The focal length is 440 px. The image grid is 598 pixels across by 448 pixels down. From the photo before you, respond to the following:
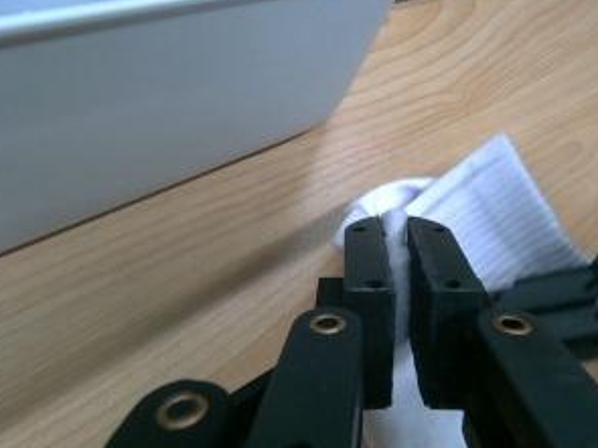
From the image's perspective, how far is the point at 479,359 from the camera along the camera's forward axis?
67mm

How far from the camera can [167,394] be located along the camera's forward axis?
62 mm

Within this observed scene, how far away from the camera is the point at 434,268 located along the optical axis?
8.6cm

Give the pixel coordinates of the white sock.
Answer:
[503, 215]

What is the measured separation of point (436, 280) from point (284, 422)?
0.041 m

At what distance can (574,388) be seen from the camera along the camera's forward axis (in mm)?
53

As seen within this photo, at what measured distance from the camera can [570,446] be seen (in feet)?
0.148

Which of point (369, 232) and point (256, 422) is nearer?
point (256, 422)

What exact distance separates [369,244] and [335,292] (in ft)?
0.060

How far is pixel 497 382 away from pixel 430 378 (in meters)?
0.023

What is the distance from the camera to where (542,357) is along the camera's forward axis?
0.060m

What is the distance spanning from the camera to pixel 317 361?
0.210 feet

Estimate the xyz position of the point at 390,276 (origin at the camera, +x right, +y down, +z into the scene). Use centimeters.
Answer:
(1.8, 1.0, 8.6)

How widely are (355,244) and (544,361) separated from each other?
0.052 meters

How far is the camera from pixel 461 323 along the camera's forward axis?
3.05 inches

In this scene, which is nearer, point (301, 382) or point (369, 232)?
point (301, 382)

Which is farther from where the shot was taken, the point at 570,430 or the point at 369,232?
the point at 369,232

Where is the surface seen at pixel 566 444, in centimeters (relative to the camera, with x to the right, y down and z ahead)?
(3.0, 2.5, 4.5)
